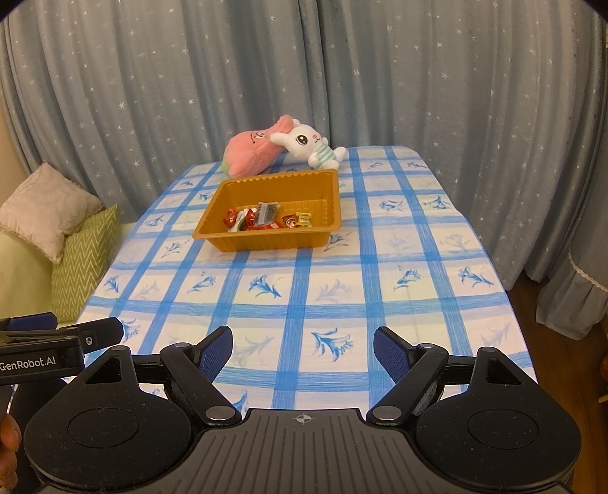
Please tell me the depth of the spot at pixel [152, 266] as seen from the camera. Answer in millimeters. Around 543 mm.
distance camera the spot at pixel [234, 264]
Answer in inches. It's roughly 20.3 in from the lens.
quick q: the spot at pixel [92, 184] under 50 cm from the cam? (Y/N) N
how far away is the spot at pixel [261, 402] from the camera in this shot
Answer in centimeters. Around 31.6 cm.
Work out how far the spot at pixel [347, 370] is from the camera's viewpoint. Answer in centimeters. Its depth is about 33.6 cm.
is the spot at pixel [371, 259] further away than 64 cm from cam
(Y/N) N
